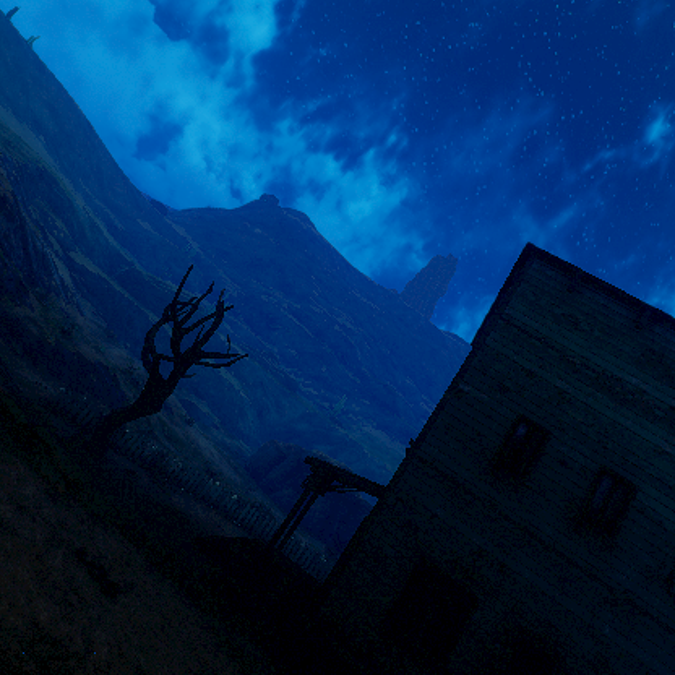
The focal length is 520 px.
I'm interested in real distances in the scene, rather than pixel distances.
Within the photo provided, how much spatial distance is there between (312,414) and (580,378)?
216ft

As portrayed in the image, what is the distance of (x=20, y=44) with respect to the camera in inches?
2758

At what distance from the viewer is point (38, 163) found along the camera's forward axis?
49.9 m

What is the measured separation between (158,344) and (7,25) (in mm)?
53962

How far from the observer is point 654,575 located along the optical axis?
1105 centimetres

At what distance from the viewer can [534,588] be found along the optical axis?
11.1m

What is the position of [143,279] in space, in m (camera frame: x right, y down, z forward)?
(-21.55, -6.58, 57.38)

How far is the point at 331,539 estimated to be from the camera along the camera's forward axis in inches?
1490

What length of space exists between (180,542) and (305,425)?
60134 millimetres

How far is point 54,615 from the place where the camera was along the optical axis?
15.8ft

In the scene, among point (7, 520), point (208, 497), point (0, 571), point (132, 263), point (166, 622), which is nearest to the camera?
point (0, 571)

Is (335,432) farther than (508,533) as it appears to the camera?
Yes

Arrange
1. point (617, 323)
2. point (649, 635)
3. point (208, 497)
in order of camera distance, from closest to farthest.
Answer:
point (649, 635) < point (617, 323) < point (208, 497)

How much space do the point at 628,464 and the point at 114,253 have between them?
63.3 metres

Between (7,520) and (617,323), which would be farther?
(617,323)

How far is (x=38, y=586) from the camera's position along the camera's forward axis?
4979 millimetres

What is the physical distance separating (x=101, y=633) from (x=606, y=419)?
10.8 metres

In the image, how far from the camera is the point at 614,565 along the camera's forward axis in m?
11.1

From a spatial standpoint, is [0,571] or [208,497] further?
[208,497]

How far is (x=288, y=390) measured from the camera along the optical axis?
77.5 m

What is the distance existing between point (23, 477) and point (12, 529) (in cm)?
181

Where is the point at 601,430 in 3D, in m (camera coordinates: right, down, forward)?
(5.96, 2.06, 11.96)

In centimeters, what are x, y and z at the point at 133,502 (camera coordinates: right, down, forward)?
(-553, 443, 1452)
